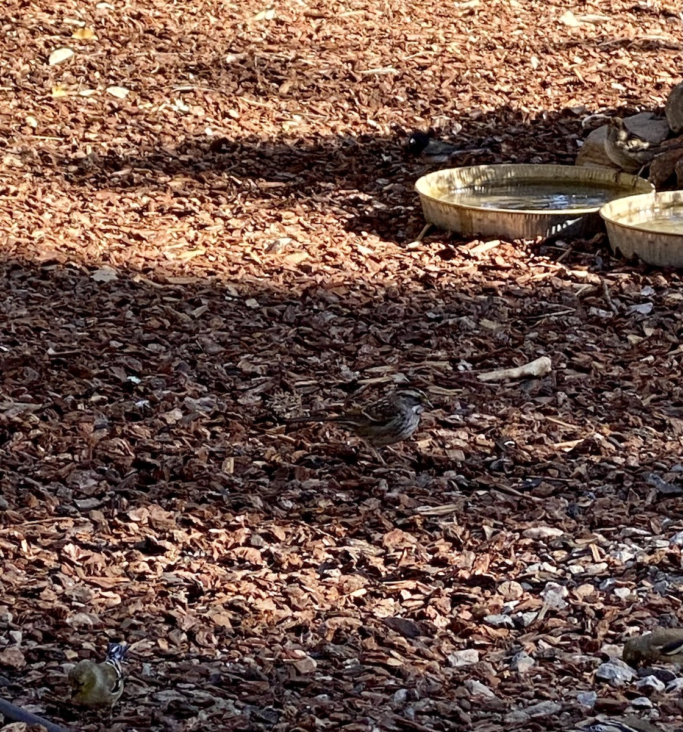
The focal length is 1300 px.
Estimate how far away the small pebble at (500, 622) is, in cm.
466.4
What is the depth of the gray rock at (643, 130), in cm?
985.9
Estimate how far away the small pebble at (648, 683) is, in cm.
414.5
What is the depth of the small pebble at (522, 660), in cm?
435.5
